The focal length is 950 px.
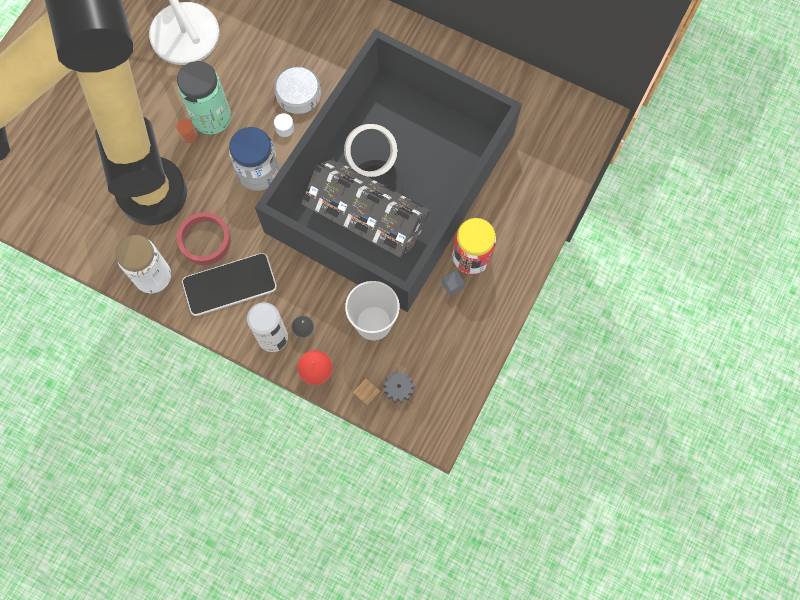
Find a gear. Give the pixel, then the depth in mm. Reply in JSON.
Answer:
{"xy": [400, 391], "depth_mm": 1622}

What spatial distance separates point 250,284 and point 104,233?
11.33 inches

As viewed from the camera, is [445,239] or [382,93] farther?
[382,93]

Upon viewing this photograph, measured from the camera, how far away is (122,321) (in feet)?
7.943

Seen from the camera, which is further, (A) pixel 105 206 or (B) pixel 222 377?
(B) pixel 222 377

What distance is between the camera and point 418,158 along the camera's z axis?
1.765m

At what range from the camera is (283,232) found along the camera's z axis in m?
1.653

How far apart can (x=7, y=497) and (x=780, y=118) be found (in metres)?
2.229

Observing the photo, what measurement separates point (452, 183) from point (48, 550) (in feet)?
4.375

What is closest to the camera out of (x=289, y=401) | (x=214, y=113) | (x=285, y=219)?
(x=285, y=219)

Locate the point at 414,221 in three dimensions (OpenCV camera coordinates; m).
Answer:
(0.024, -0.133, 1.606)

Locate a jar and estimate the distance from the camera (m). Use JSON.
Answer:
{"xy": [203, 97], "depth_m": 1.651}

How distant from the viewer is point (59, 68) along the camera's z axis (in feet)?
4.111

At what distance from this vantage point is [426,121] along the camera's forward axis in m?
1.787

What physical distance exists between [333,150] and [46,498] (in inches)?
46.20

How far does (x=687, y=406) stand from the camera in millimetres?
2364

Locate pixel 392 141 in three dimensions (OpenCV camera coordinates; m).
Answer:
(-0.013, -0.281, 1.686)

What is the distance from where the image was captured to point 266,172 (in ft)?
5.531

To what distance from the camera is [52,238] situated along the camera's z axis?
1.720 meters
